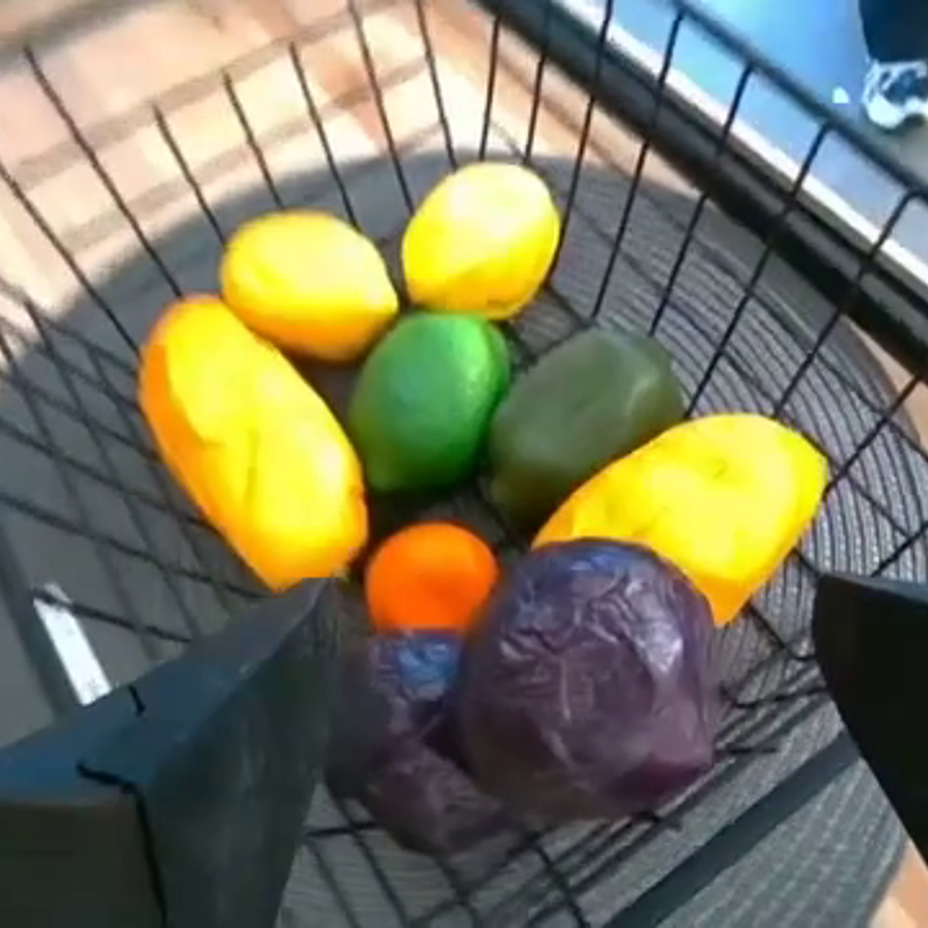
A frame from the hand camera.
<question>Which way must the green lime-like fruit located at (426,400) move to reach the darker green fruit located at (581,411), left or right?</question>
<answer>right</answer>
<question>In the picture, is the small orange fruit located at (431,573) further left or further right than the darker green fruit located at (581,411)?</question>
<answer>left</answer>
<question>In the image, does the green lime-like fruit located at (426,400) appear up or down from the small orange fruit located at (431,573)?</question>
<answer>up</answer>
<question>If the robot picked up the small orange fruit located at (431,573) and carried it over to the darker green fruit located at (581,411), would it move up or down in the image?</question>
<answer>up</answer>
